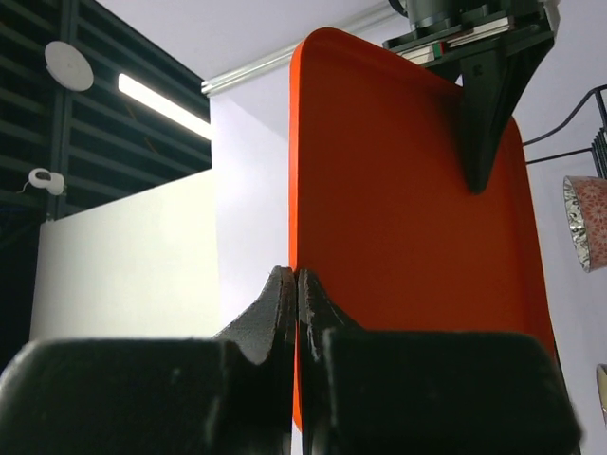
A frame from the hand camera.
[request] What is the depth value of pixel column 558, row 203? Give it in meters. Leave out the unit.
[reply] 0.625
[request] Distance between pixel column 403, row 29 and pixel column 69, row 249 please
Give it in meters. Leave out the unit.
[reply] 2.060
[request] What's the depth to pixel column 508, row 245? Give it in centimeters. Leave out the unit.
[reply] 22.5
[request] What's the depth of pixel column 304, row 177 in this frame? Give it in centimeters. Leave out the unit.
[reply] 14.6
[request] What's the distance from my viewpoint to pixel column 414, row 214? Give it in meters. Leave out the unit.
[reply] 0.181
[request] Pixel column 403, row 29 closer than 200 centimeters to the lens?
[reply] yes
